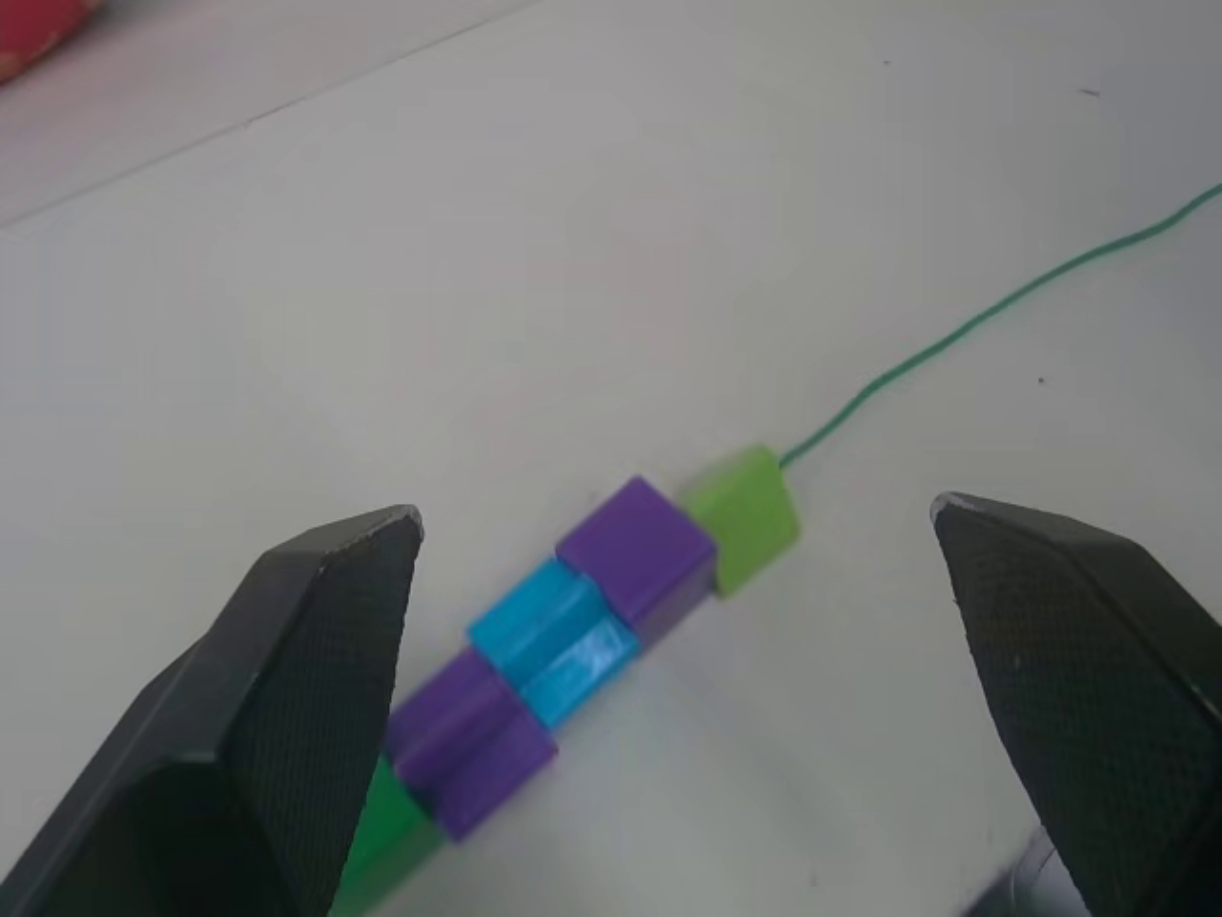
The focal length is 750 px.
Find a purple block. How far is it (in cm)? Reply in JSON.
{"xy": [646, 554], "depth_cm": 17.4}
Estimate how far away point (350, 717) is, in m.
0.076
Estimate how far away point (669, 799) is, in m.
0.172
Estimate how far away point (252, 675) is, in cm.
6.1
